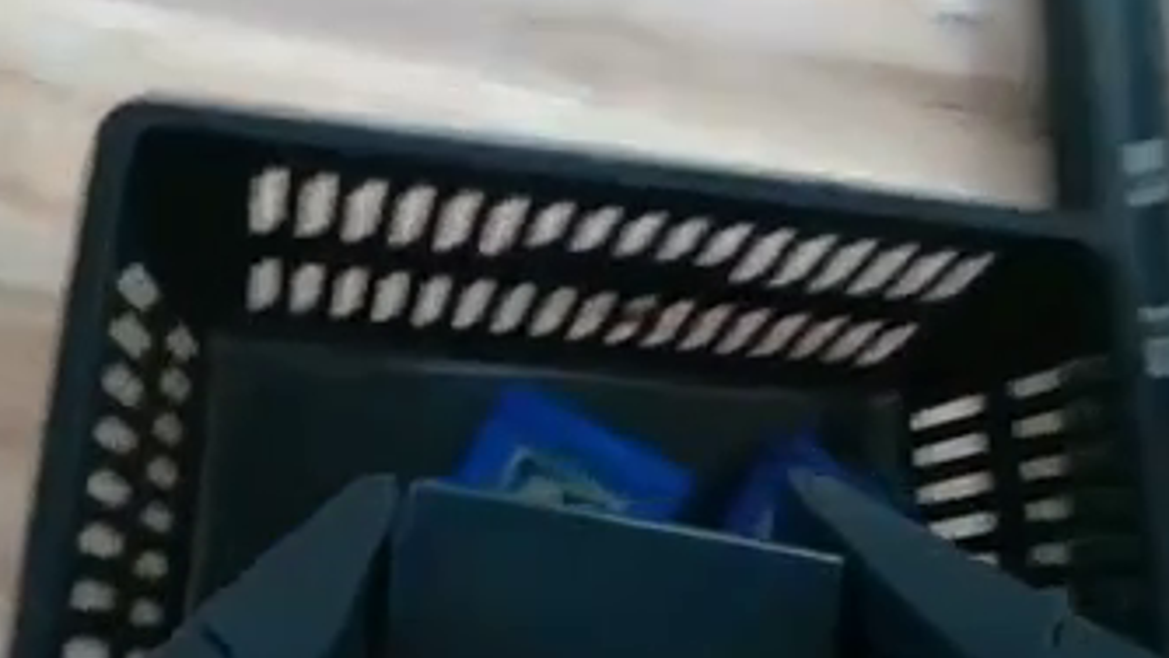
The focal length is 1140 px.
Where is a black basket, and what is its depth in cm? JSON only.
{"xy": [334, 274], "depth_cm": 17.9}
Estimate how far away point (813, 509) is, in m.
0.098
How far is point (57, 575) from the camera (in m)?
0.129
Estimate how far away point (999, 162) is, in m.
0.241
